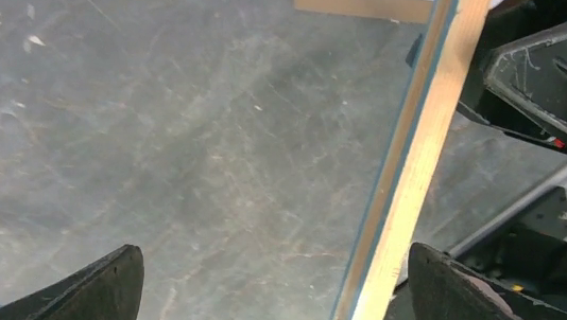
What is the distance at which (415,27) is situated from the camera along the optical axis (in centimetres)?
41.7

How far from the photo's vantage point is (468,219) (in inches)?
19.02

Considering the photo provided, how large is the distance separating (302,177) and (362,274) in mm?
185

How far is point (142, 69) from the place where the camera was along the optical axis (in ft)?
1.067

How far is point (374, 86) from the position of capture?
40.8 centimetres

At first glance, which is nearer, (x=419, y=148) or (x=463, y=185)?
(x=419, y=148)

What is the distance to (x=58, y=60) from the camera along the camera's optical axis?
302 millimetres

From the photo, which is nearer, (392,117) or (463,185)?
(392,117)

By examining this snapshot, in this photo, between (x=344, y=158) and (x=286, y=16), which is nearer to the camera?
(x=286, y=16)

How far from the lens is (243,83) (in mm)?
358

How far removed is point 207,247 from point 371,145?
17.0 centimetres

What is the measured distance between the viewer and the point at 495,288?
3.88 inches

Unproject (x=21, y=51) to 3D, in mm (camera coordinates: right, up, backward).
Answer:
(-166, 69, -293)

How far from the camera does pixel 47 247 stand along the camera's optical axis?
31.4cm

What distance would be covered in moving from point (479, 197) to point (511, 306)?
42.8cm

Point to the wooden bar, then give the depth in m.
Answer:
(416,173), 0.208 m

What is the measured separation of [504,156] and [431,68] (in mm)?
332

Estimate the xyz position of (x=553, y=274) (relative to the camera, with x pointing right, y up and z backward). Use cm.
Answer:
(25.5, -10.9, -42.4)
